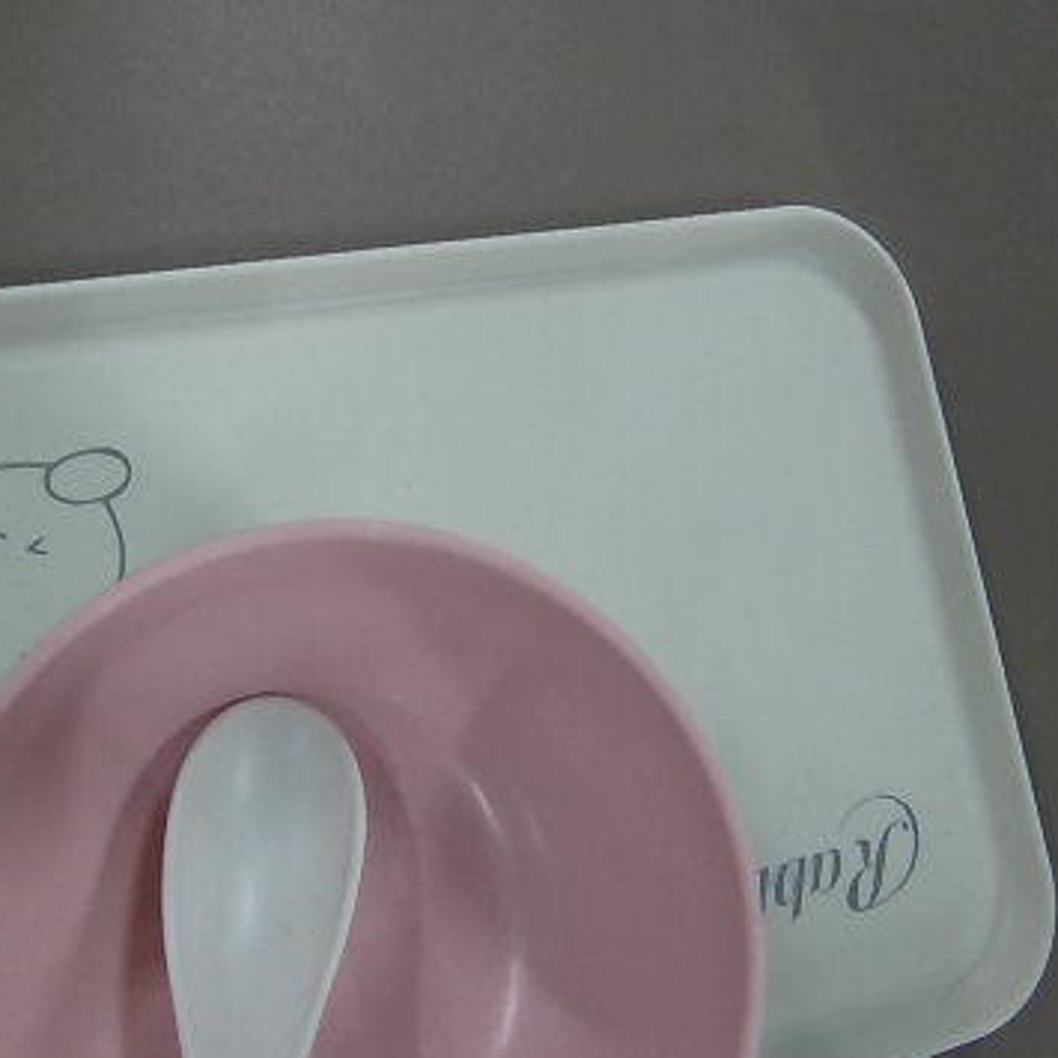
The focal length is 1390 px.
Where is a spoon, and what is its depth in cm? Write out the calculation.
Pixel: (263, 841)
Edges: (165, 946), (336, 970)
Apparent span = √((336 - 165)² + (970 - 946)²) = 173 px
True span ≈ 3.2 cm
Distance from the camera = focal length × true span / apparent span = 1390 × 3.2 / 173 = 25.7 cm
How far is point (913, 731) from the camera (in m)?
0.373
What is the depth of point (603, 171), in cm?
36.9
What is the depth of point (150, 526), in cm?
31.5
